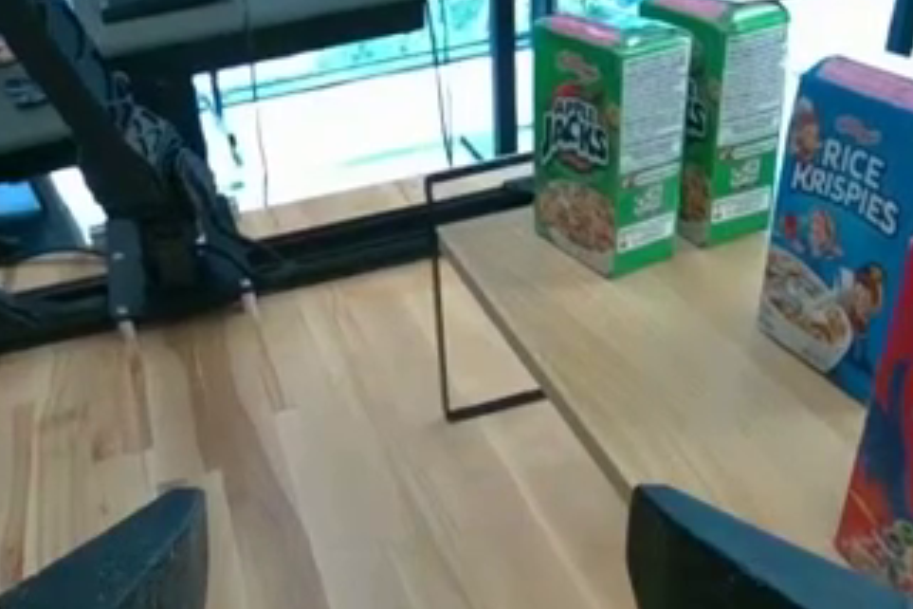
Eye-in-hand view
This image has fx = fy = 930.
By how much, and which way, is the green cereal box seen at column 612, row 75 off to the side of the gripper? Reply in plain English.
Maybe 0.115m to the right.
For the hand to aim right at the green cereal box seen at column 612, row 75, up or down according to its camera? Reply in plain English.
Up from the camera's view.
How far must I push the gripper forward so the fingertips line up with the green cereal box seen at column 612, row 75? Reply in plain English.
The green cereal box seen at column 612, row 75 is 0.358m ahead.
